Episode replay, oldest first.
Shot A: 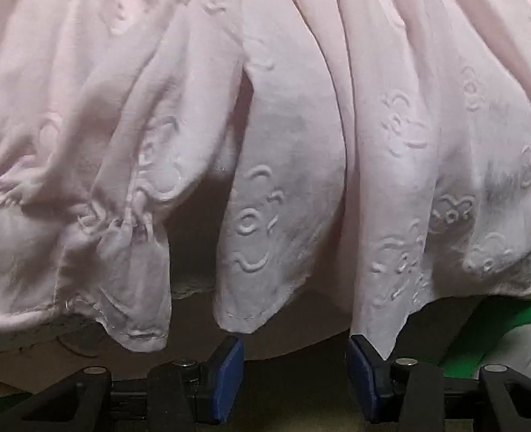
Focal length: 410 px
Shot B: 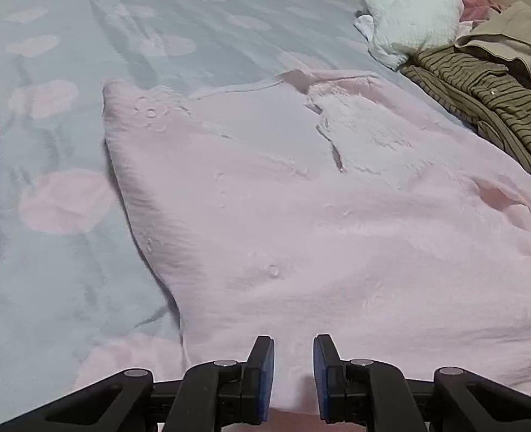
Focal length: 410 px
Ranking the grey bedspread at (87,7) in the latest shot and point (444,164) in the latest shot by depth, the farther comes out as the grey bedspread at (87,7) in the latest shot.
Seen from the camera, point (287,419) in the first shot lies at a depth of 0.529 m.
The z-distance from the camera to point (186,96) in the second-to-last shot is 0.124 m.
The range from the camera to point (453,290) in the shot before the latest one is 0.257 m.
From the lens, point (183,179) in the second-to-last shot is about 0.121 m away.
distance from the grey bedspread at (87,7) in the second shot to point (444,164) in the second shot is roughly 0.555 m
